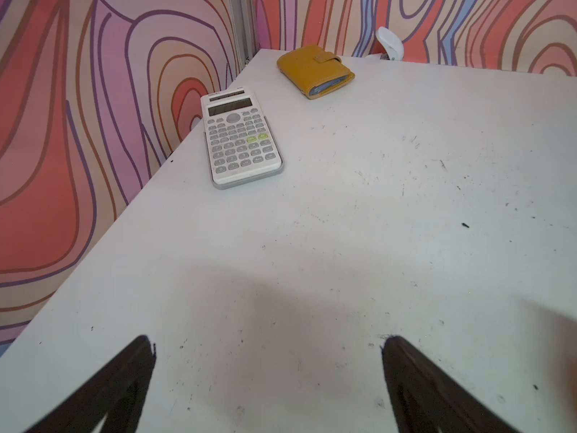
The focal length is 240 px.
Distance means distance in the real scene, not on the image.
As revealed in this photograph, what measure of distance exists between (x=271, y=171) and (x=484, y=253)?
0.665 feet

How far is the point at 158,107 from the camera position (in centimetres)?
31.3

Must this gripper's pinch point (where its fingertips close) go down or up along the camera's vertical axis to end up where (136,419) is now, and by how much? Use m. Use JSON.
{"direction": "down", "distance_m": 0.017}

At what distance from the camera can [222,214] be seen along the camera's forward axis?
249mm

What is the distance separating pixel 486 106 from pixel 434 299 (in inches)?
10.64

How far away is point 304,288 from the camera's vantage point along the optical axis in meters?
0.204

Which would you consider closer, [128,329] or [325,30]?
[128,329]

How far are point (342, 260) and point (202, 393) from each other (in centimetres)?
14.3

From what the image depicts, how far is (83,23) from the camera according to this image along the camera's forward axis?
210 millimetres

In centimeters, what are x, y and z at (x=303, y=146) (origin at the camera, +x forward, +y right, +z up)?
(30.2, 1.8, 8.1)

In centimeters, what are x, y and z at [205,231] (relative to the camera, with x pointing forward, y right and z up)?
(23.9, -8.4, -1.4)

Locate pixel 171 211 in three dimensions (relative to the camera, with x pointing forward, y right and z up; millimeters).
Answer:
(255, -129, 5)

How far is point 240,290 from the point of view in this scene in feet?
0.673

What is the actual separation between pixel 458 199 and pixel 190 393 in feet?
0.916

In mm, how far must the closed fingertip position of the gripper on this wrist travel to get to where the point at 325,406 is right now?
99

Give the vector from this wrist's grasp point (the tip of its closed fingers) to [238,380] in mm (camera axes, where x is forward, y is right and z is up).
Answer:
(74, -27, -59)

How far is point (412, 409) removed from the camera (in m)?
0.086

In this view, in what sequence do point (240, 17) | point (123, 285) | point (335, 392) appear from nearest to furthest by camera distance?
point (335, 392) → point (123, 285) → point (240, 17)

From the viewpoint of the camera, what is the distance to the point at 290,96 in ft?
1.207

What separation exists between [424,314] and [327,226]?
0.321ft

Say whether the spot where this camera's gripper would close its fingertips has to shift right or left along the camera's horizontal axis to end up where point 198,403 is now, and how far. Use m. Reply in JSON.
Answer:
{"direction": "left", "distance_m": 0.053}

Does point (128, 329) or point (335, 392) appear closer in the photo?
point (335, 392)

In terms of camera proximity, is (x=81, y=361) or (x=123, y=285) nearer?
(x=81, y=361)

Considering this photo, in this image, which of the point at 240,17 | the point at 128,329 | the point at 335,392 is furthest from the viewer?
the point at 240,17

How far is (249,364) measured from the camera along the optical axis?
175mm

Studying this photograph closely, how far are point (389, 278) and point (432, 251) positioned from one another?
0.047 m

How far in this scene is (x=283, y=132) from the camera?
1.051 ft
